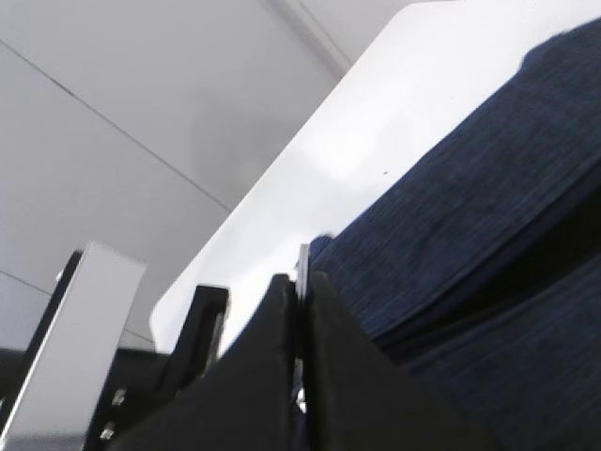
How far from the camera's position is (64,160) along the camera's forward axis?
1055 mm

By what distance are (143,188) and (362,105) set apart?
2.332 ft

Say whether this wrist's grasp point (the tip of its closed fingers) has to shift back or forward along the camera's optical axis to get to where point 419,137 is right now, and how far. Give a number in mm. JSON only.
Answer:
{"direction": "forward", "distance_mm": 391}

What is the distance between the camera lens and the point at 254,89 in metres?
1.133

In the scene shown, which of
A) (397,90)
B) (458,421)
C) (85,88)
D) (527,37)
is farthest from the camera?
(85,88)

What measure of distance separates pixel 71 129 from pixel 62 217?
21.4cm

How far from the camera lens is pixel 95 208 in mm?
1121

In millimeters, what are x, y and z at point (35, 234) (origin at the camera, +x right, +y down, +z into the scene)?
(-625, 60, 1086)

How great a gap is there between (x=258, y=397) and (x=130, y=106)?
1096 millimetres

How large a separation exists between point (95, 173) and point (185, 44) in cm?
36.7

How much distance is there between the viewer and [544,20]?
0.478m

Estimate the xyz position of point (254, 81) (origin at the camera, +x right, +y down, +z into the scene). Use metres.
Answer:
(-0.116, -0.311, 1.125)

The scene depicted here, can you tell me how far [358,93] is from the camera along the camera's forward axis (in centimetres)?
66.2

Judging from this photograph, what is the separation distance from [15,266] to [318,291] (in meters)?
1.203

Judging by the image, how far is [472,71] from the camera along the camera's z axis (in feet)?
1.680

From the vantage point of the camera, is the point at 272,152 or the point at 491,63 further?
the point at 272,152

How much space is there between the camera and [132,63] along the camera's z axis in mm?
1018

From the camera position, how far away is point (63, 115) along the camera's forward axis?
3.348 ft

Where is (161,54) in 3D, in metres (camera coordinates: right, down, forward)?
(-0.314, -0.341, 1.028)

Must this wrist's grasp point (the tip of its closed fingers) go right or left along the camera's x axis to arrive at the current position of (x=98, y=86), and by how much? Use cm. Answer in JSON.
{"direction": "left", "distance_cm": 44.7}

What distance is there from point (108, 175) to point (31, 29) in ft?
1.113

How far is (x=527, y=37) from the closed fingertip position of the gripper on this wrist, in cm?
47.7

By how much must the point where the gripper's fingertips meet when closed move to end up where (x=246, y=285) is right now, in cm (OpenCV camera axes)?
(-6.9, 7.0, 45.6)

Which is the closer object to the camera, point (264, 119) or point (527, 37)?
point (527, 37)

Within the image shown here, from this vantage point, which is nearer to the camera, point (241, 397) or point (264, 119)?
point (241, 397)

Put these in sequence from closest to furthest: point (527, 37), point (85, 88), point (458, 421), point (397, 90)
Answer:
point (458, 421) → point (527, 37) → point (397, 90) → point (85, 88)

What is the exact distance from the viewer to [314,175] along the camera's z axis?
2.029 ft
